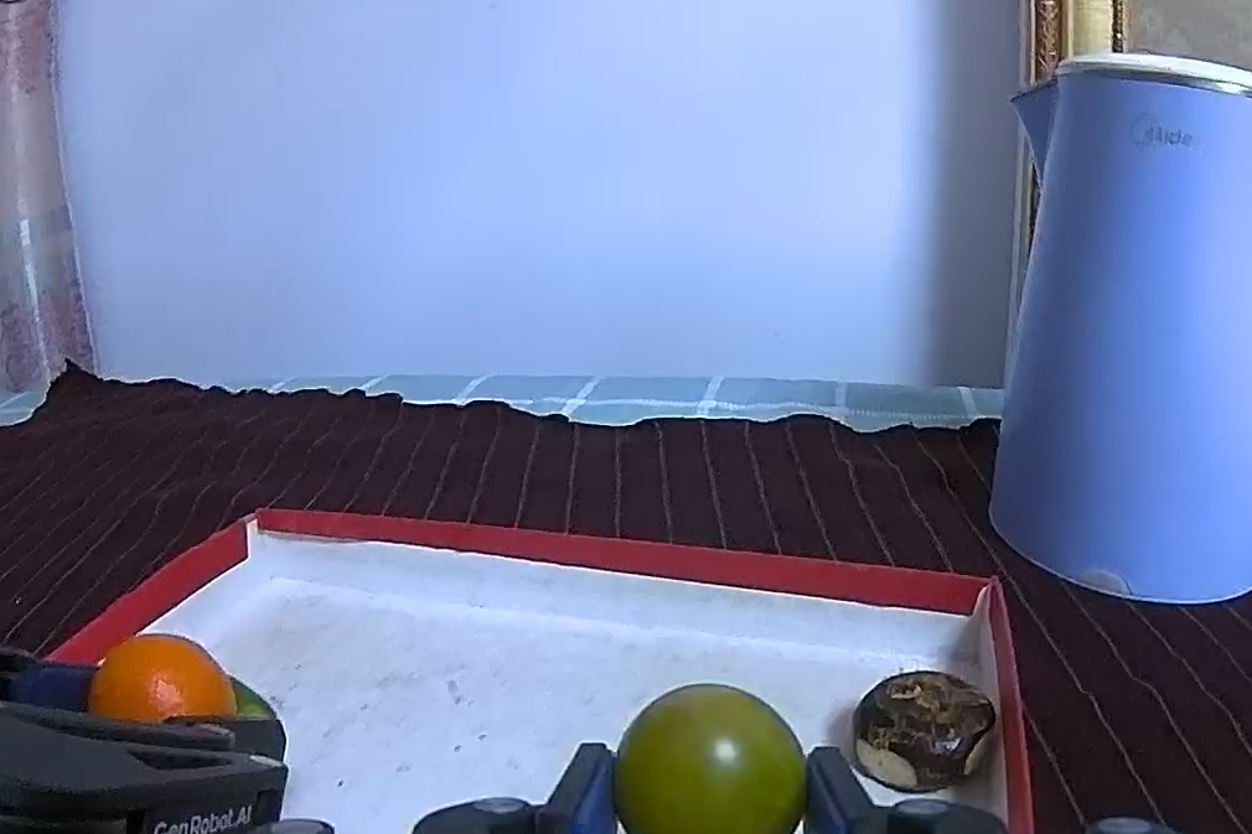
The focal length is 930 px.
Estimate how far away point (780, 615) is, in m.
0.34
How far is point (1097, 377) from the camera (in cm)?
37.0
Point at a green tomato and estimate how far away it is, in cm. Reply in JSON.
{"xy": [708, 777], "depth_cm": 12.8}
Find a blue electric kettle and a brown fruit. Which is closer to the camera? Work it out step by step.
Blue electric kettle: at (1189, 325), depth ≈ 34.2 cm
Brown fruit: at (925, 728), depth ≈ 26.5 cm
Depths: 26.5 < 34.2
Answer: brown fruit
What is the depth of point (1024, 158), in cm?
67.5
